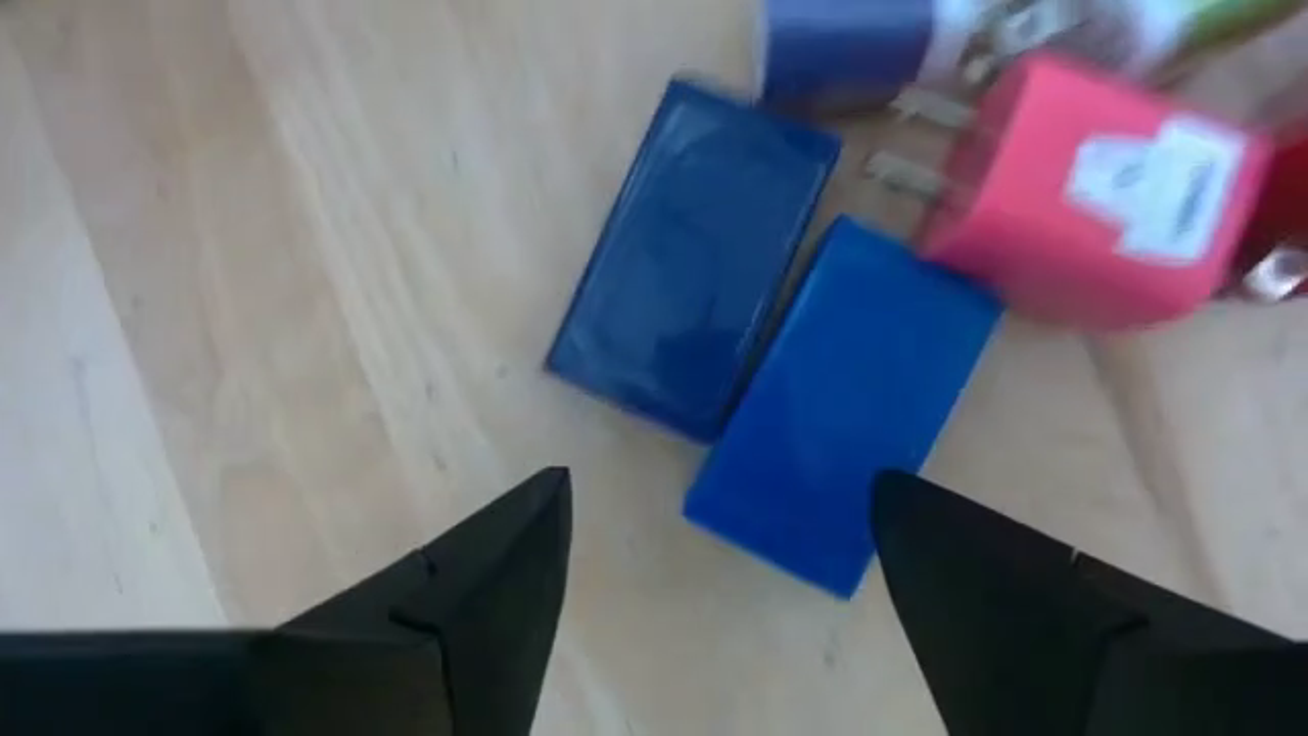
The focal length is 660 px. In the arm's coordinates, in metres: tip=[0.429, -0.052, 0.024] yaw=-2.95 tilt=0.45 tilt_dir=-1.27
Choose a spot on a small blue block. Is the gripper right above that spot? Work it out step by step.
Small blue block: pixel (843, 411)
Spot straight below the gripper: (719, 485)
Offset right in the picture ≈ 0.022 m
Offset up in the picture ≈ 0.013 m
Picture right, in the arm's axes = (cos(yaw), sin(yaw)) = (cos(-2.95), sin(-2.95)) = (-0.982, -0.190)
Picture up, in the arm's axes = (-sin(yaw), cos(yaw)) = (0.190, -0.982)
Move = offset right × picture right + offset up × picture up = 0.022 × (-0.982, -0.190) + 0.013 × (0.190, -0.982) = (-0.019, -0.017) m
Goal = tip + move = (0.429, -0.052) + (-0.019, -0.017) = (0.410, -0.069) m
Length of the move = √((-0.019)² + (-0.017)²) = 0.025 m
Lined up (within 0.02 m)? 0.025 ≥ 0.02, so no
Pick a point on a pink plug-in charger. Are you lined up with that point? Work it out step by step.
Pink plug-in charger: pixel (1096, 185)
Spot straight below the gripper: (719, 485)
Offset right in the picture ≈ 0.056 m
Offset up in the picture ≈ 0.045 m
Picture right, in the arm's axes = (cos(yaw), sin(yaw)) = (cos(-2.95), sin(-2.95)) = (-0.982, -0.190)
Picture up, in the arm's axes = (-sin(yaw), cos(yaw)) = (0.190, -0.982)
Move = offset right × picture right + offset up × picture up = 0.056 × (-0.982, -0.190) + 0.045 × (0.190, -0.982) = (-0.046, -0.055) m
Goal = tip + move = (0.429, -0.052) + (-0.046, -0.055) = (0.383, -0.107) m
Length of the move = √((-0.046)² + (-0.055)²) = 0.072 m
Lined up (within 0.02 m)? 0.072 ≥ 0.02, so no
